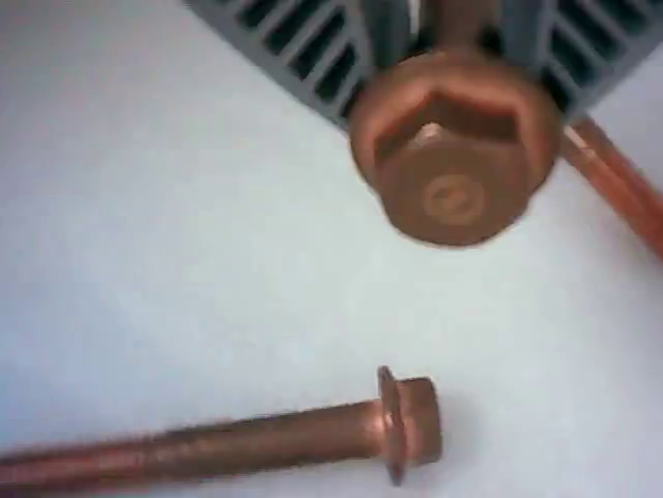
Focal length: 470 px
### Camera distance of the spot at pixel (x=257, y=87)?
Looking through the camera, the spot at pixel (x=257, y=87) is about 18.1 cm away.

